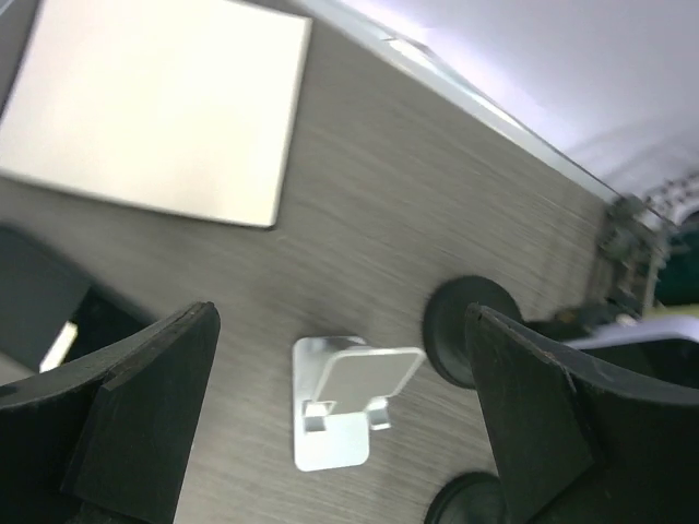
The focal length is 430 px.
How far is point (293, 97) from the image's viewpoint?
398 millimetres

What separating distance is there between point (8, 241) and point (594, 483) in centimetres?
38.3

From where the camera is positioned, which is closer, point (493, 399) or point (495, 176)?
point (493, 399)

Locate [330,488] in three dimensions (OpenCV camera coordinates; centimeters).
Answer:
(-1.7, 19.1, 36.4)

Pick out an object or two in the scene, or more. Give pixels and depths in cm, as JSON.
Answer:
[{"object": "small white stand", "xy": [347, 399], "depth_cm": 31.0}, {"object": "sheet", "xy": [153, 104], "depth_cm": 35.8}]

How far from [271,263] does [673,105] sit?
415mm

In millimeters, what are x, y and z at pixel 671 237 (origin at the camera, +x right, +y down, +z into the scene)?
(329, -28, 435)

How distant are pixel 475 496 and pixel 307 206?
306 mm

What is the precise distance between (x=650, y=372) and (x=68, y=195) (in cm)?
41.2

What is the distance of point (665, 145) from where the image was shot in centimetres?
46.2

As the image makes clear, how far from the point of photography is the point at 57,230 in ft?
1.09

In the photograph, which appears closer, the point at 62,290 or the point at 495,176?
the point at 62,290

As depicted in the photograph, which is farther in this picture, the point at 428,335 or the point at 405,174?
the point at 405,174

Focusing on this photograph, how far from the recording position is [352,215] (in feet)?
1.35

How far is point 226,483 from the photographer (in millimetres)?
339

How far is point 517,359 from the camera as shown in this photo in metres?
0.11

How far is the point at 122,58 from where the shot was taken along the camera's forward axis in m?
0.35

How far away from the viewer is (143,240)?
35.0 centimetres
